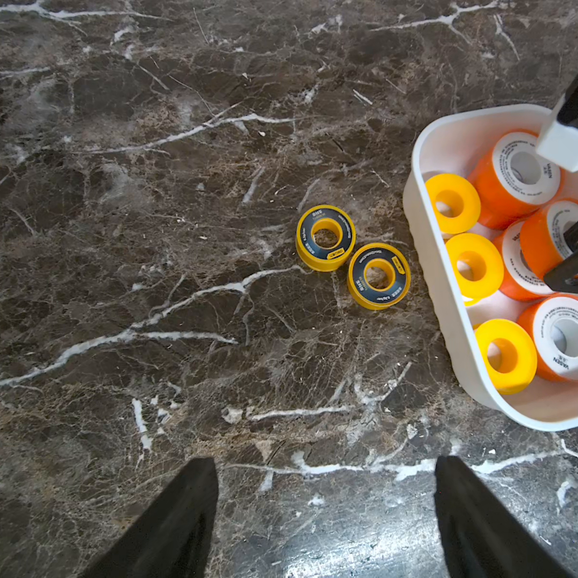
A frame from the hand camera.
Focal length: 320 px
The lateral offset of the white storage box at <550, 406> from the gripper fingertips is 178 mm right.
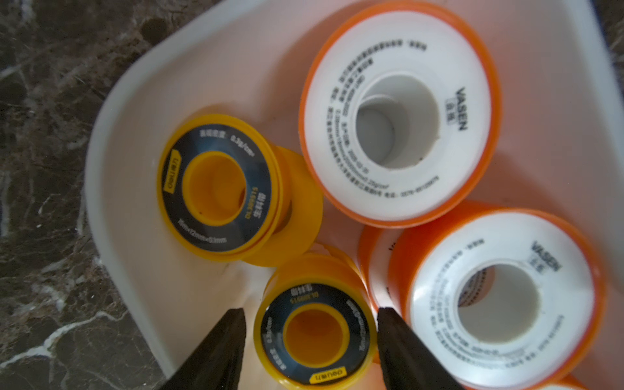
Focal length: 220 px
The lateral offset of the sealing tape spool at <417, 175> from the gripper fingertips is 40 mm right.
